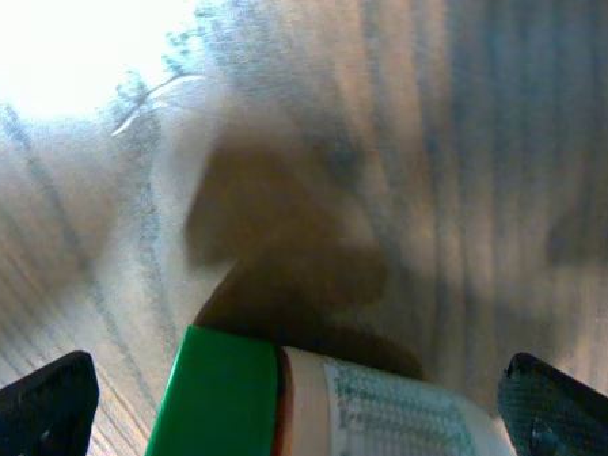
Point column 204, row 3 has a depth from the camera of 3.4 inches.
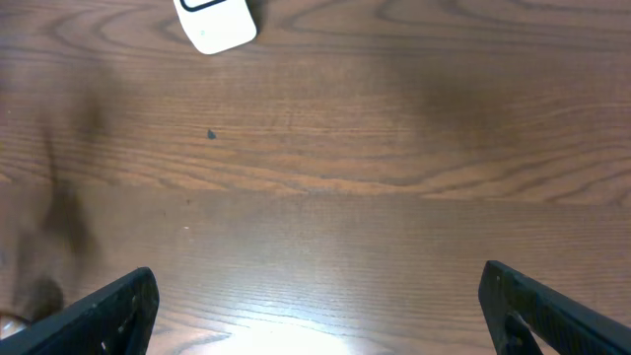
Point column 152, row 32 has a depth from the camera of 19.2 inches.
